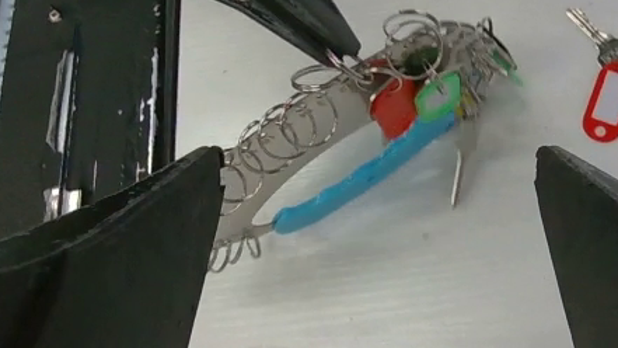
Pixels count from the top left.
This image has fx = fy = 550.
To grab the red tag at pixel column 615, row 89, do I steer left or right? right
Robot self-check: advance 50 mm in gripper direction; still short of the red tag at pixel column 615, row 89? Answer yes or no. yes
